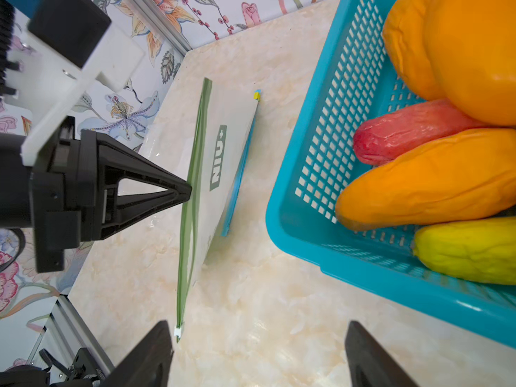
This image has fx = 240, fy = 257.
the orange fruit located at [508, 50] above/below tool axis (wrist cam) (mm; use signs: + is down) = -101
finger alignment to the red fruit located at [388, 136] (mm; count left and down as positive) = [-122, -39]
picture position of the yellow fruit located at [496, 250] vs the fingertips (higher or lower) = higher
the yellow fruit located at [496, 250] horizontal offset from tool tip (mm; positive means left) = -164
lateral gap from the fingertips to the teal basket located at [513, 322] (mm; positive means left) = -119
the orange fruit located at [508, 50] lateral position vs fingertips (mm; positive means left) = -155
